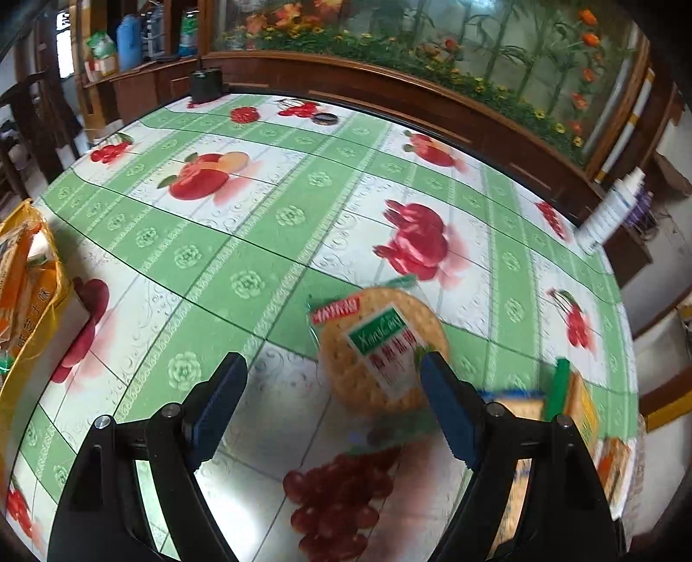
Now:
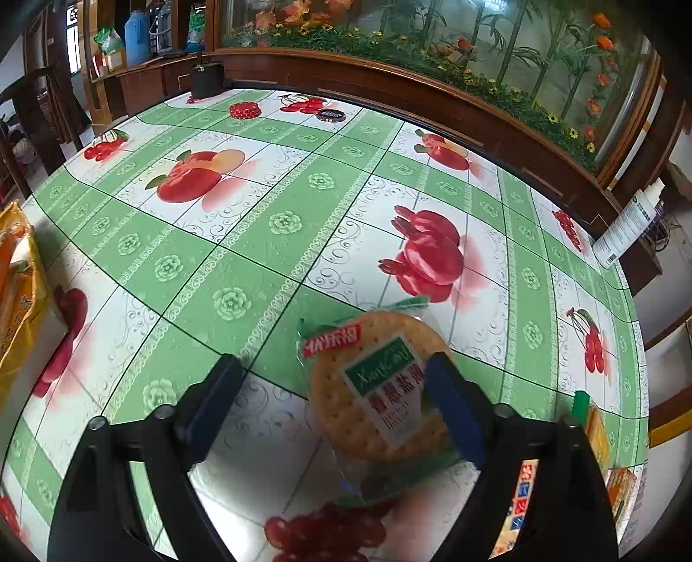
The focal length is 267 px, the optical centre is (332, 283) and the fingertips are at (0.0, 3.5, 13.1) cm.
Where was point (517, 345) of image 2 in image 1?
[500, 318]
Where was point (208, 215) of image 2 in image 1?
[220, 211]
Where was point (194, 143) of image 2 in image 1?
[199, 146]
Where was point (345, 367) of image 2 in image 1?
[348, 332]
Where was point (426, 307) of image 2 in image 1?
[415, 285]
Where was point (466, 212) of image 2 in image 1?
[449, 204]
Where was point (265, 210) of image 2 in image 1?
[272, 205]
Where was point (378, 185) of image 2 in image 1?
[370, 182]
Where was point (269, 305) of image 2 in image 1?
[280, 284]
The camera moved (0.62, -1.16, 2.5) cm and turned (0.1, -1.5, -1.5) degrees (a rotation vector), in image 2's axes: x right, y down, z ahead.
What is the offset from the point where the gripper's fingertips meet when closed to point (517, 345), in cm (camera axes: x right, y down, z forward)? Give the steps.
In image 1: (500, 318)
Lens distortion: too large to triangulate
Estimated depth: about 14.9 cm
Right of the camera: about 12.8 cm
Down from the camera: about 4.3 cm
Offset = (right, down, depth) - fingertips = (12.8, 4.3, 14.9) - (0.0, 3.5, 13.1) = (12.8, 0.8, 1.8) cm
Between the fingers? no
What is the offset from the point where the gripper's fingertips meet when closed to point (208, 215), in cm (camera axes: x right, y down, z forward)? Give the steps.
In image 1: (220, 211)
Lens distortion: too large to triangulate
Estimated depth: about 17.2 cm
Right of the camera: about -8.9 cm
Down from the camera: about -4.9 cm
Offset = (right, down, depth) - fingertips = (-8.9, -4.9, 17.2) - (0.0, 3.5, 13.1) = (-8.9, -8.4, 4.1) cm
Between the fingers? no
